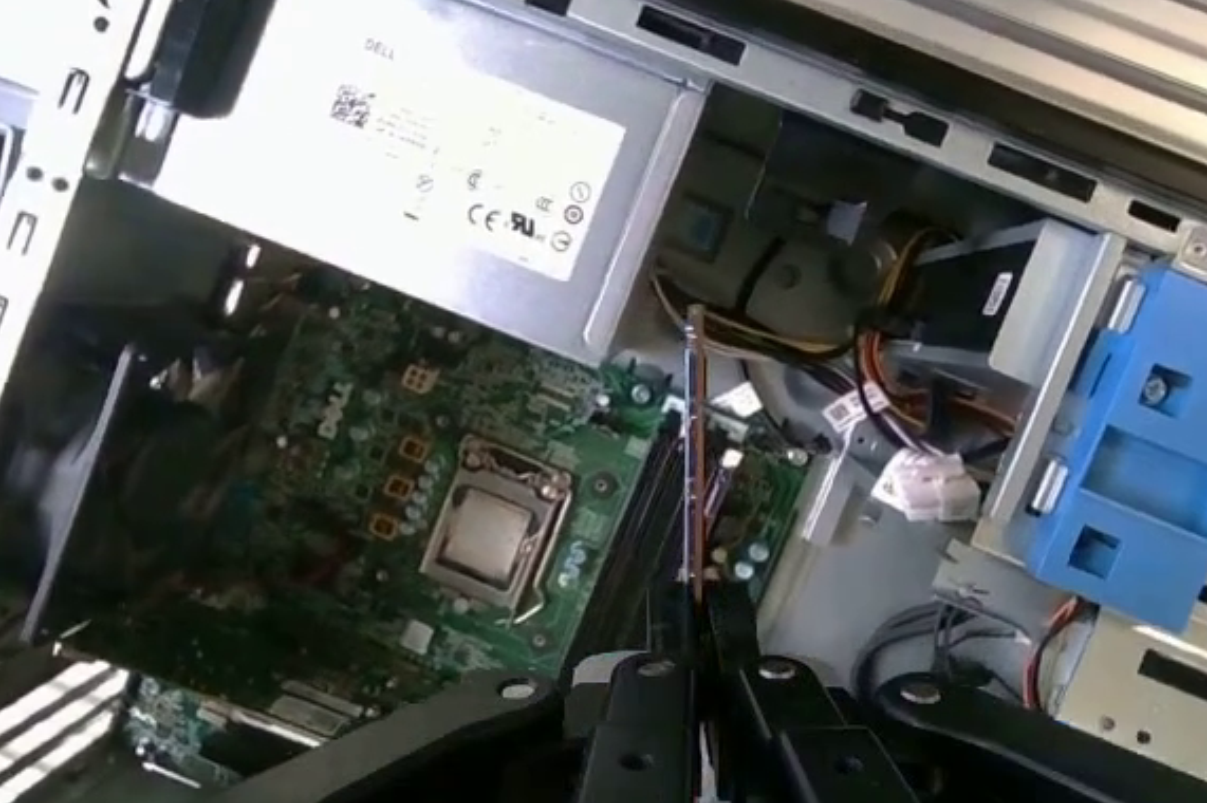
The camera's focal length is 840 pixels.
1. Someone says the blue drive cage is farther from the camera than the CPU socket. Are they right?
no
2. Suppose the blue drive cage is pushed on its right side, camera view. Does it slide toward the CPU socket?
yes
3. Suppose the CPU socket and the blue drive cage switched positions. On which side of the CPU socket would the blue drive cage then be, left or right?
left
4. Under the rule 'ignore the CPU socket unless it is the farther of it and the blue drive cage from the lens', is the CPU socket ignored?
no
